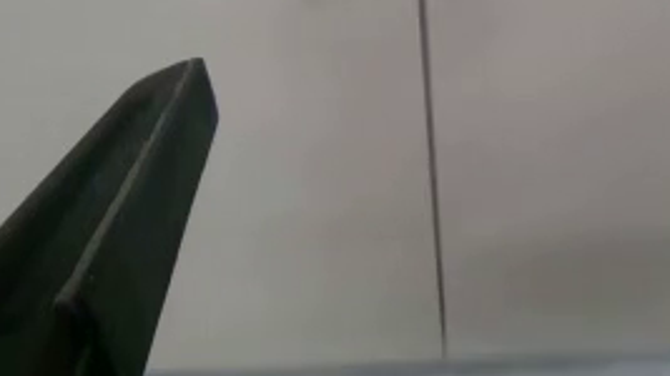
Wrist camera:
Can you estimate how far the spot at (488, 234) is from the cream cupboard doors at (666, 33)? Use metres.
0.19 m.

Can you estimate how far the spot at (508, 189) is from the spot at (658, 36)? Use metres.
0.14 m.

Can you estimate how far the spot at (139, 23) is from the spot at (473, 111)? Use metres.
0.19 m.

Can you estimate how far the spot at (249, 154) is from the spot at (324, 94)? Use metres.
0.07 m.

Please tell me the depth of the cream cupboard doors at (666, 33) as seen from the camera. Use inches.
17 in.

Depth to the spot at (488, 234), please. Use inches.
22 in.

